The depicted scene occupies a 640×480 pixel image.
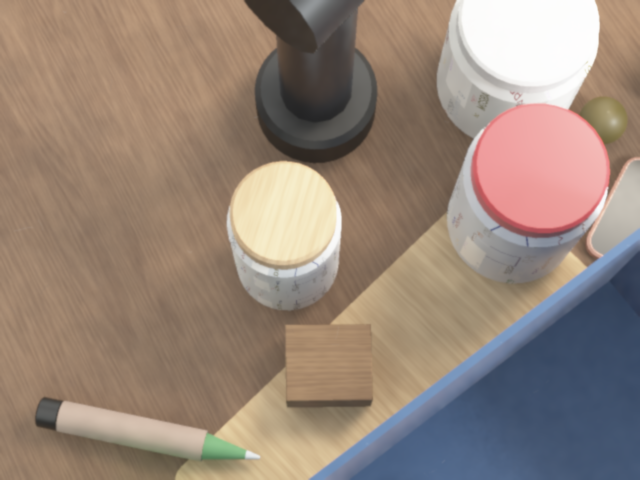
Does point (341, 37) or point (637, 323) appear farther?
point (637, 323)

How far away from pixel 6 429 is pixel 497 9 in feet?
1.249

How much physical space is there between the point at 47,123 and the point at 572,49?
332mm

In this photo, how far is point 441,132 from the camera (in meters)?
0.799

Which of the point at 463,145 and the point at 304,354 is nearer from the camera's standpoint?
the point at 304,354

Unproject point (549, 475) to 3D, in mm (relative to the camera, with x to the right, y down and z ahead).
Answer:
(136, 140, 741)

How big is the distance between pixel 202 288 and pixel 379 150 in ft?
0.468

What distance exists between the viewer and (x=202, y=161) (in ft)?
2.603

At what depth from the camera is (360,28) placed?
32.19 inches

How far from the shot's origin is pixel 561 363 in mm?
758

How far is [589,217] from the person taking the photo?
0.683 m

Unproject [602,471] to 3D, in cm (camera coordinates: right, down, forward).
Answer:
(16.8, 13.7, 74.1)

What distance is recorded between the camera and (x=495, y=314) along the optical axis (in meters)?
0.767

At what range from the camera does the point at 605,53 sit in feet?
2.670

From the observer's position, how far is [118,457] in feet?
2.445

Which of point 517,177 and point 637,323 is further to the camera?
point 637,323

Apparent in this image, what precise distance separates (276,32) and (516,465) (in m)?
0.297
